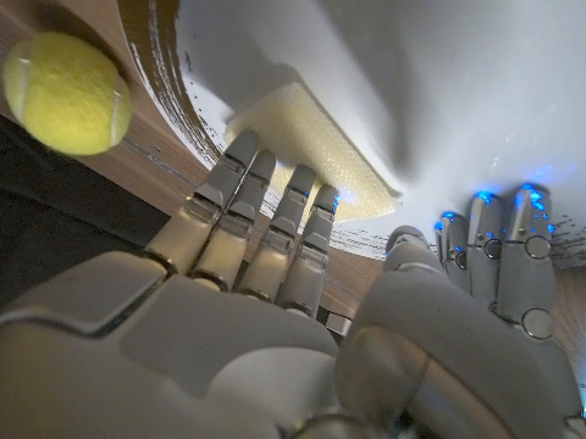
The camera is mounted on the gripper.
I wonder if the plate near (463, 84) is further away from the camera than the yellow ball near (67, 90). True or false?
False

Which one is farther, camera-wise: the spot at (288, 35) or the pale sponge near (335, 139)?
pale sponge near (335, 139)

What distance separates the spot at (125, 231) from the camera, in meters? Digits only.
0.490

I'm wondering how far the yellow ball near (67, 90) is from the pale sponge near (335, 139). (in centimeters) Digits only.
14.4

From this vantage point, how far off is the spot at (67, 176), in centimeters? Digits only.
44.4

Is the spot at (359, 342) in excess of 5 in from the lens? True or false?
False

